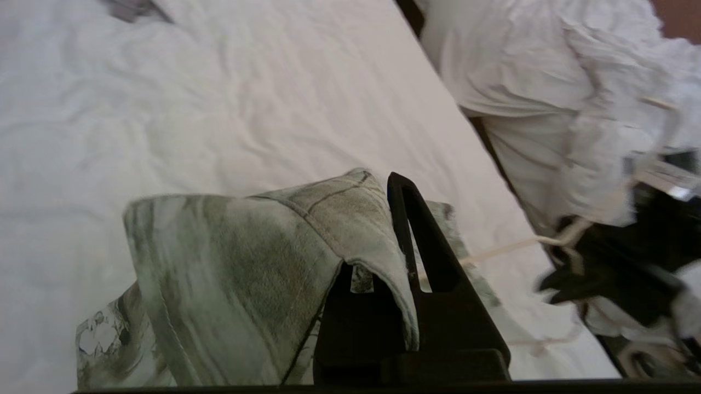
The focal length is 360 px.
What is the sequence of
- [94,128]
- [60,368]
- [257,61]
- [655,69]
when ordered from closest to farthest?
[60,368] < [94,128] < [257,61] < [655,69]

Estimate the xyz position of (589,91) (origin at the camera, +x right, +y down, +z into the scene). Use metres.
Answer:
(0.659, -0.303, 0.963)

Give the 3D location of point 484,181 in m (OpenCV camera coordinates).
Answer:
(0.236, -0.034, 0.623)

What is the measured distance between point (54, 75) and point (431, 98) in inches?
22.73

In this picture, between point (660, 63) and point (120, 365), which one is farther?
point (660, 63)

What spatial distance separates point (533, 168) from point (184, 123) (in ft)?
3.20

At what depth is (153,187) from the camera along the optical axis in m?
0.41

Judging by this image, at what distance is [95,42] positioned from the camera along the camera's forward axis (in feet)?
1.58

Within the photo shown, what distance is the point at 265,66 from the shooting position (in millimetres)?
559

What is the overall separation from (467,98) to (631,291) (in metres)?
0.90

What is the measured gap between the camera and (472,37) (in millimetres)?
1054

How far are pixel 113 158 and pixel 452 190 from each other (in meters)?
0.48

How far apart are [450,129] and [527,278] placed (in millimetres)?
288

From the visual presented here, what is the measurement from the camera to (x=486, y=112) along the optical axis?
3.570ft

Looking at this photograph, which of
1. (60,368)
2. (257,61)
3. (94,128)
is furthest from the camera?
(257,61)

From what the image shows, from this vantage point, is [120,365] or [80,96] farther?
[80,96]

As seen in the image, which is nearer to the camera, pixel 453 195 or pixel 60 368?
pixel 60 368

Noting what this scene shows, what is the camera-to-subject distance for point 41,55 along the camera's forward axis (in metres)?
0.44

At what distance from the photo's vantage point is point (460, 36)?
3.516ft

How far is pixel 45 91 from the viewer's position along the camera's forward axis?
0.42 meters

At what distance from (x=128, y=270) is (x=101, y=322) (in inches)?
2.08

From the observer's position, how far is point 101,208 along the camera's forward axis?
37.3 centimetres

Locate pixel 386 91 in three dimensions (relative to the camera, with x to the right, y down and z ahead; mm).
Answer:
(65, -198, 636)
